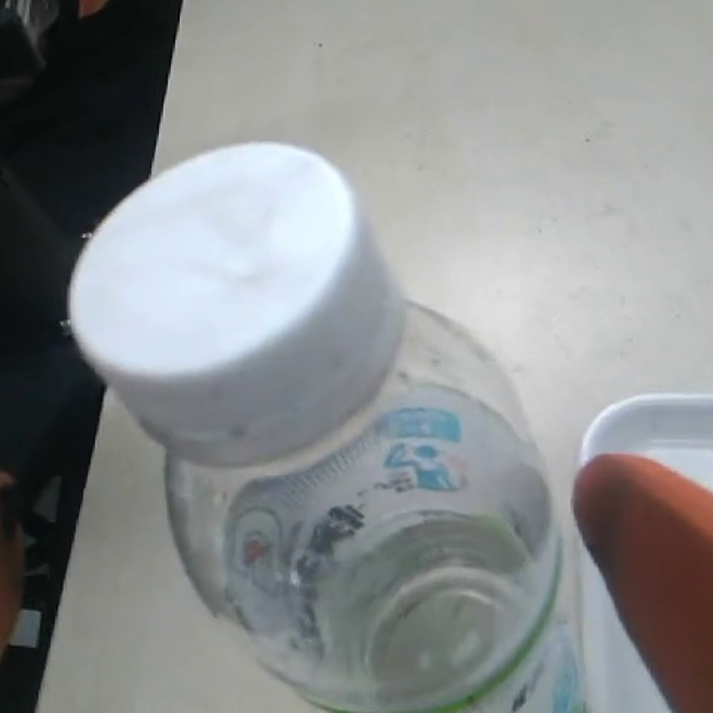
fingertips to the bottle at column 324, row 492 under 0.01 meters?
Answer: nope
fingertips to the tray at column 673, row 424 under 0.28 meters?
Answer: yep
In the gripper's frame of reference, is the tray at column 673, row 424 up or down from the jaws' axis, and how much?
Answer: down: 0.064 meters
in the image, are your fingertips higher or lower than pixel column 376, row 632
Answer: higher
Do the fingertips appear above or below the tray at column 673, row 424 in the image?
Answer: below
